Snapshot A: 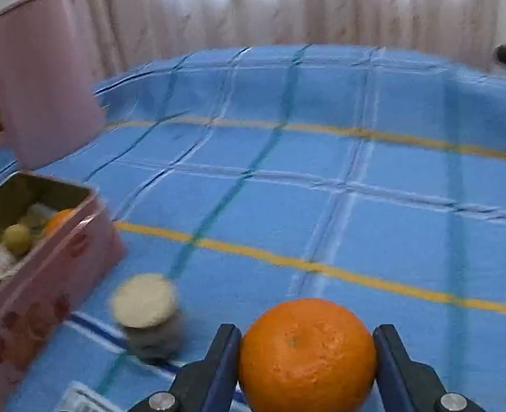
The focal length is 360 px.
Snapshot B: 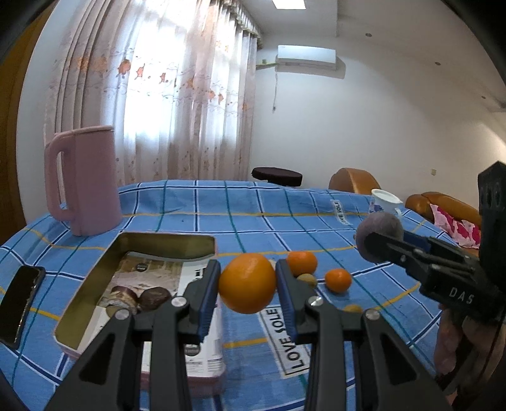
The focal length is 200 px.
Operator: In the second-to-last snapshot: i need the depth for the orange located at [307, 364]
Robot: 9.1 cm from the camera.
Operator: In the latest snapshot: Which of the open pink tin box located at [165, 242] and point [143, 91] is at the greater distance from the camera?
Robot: Point [143, 91], by depth.
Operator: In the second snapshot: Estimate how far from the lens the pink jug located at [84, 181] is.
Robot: It's roughly 26.1 cm from the lens.
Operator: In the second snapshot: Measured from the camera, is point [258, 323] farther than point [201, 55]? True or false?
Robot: false
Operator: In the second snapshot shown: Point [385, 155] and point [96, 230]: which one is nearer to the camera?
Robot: Point [96, 230].
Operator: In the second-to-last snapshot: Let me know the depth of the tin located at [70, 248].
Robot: I'd estimate 18.4 cm.
